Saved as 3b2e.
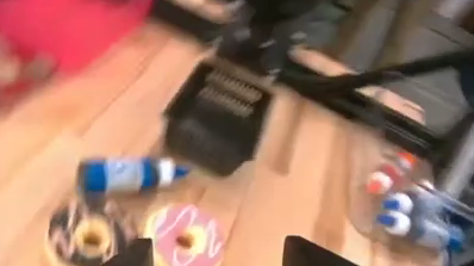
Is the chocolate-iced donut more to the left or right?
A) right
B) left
B

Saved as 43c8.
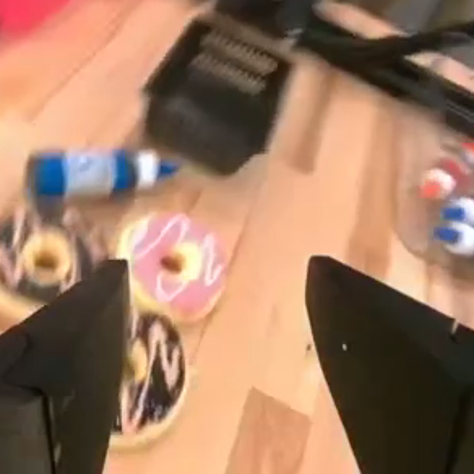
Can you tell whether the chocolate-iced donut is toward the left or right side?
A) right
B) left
B

